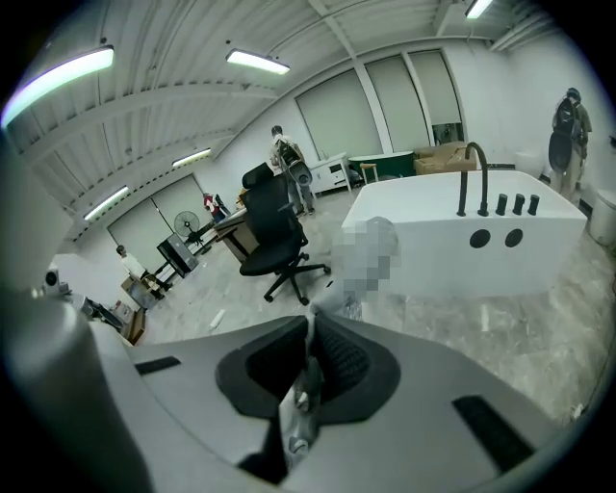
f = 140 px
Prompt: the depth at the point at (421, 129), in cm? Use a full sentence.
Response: The z-distance from the camera to the point at (421, 129) is 198.0 cm.

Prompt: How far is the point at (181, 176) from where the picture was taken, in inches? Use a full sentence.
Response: The distance between the lens and the point at (181, 176) is 144.4 in.

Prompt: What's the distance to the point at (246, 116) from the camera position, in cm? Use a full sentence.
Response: In camera coordinates, the point at (246, 116) has a depth of 302.0 cm.

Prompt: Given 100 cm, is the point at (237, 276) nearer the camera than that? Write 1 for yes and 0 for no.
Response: 0

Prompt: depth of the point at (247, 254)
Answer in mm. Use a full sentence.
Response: From where the picture was taken, the point at (247, 254) is about 1259 mm away.

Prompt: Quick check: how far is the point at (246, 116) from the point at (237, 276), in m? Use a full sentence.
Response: The distance from the point at (246, 116) to the point at (237, 276) is 4.199 m.

